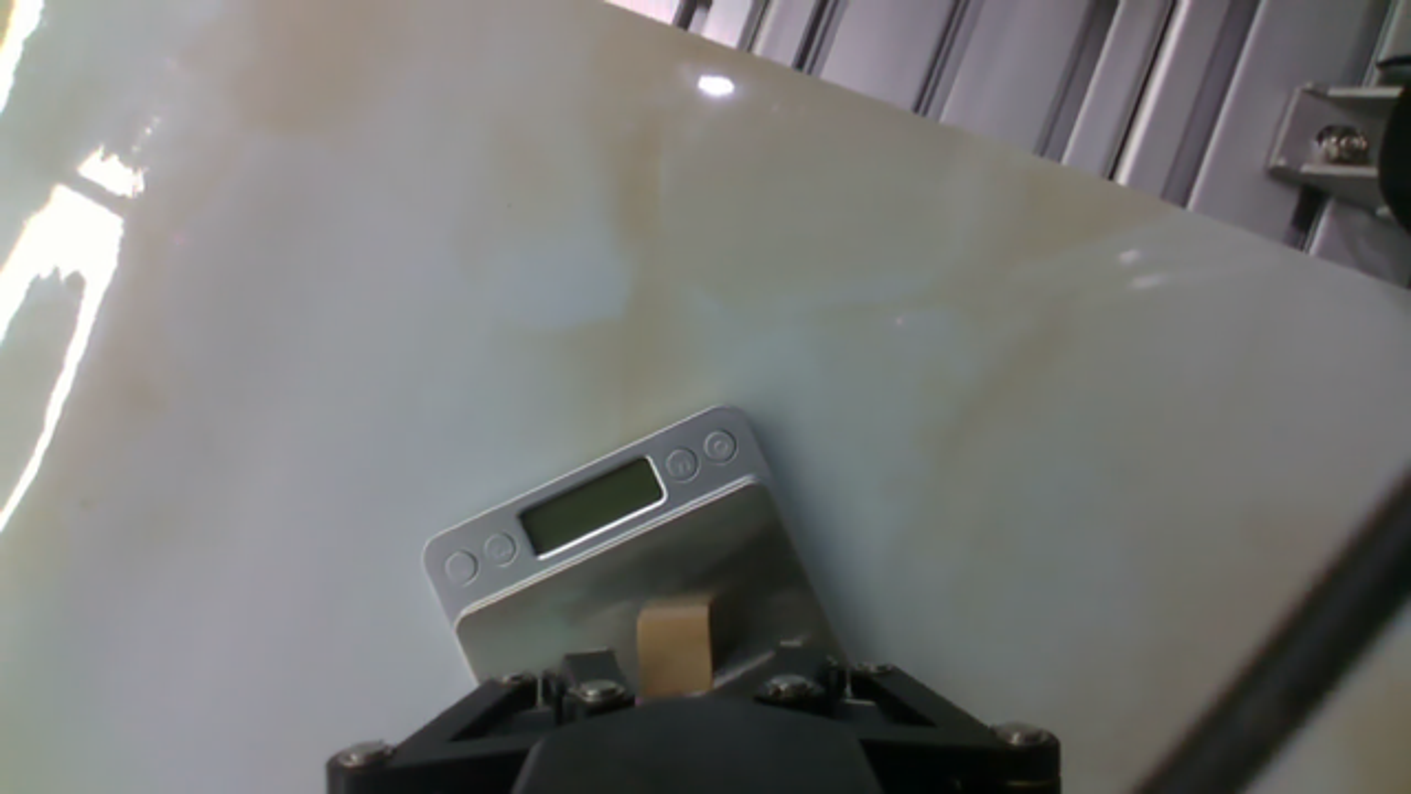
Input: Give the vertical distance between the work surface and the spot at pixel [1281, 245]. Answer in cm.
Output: 0.0
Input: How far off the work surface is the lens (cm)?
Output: 30.4
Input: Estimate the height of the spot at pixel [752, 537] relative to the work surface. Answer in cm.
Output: 1.5
